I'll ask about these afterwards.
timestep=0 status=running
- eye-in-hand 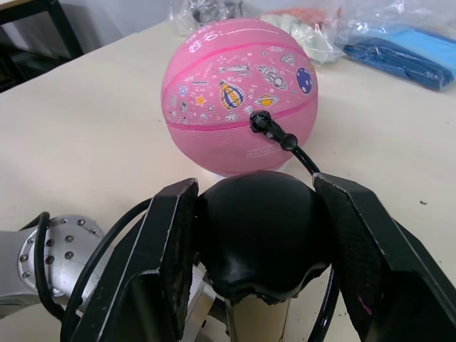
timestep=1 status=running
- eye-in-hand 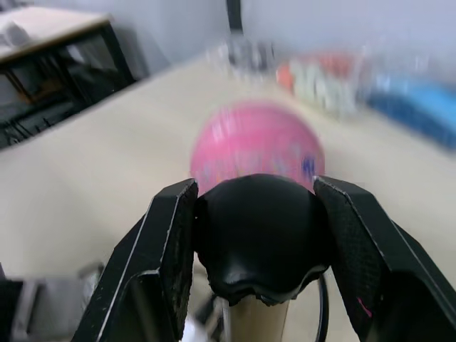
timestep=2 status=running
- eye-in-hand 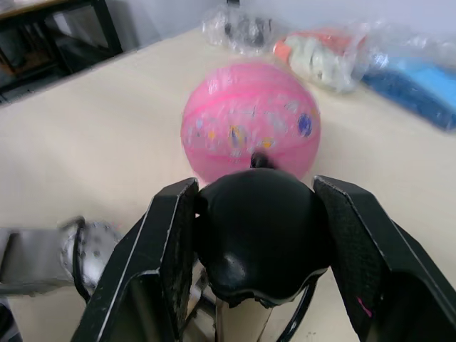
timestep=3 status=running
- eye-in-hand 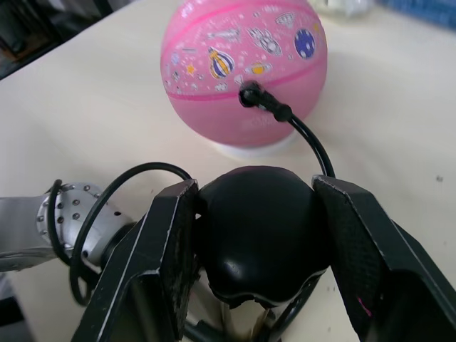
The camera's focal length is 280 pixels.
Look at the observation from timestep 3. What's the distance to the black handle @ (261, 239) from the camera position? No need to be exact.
Around 0.08 meters.
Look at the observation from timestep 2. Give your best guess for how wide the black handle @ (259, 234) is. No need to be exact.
Close to 0.04 meters.
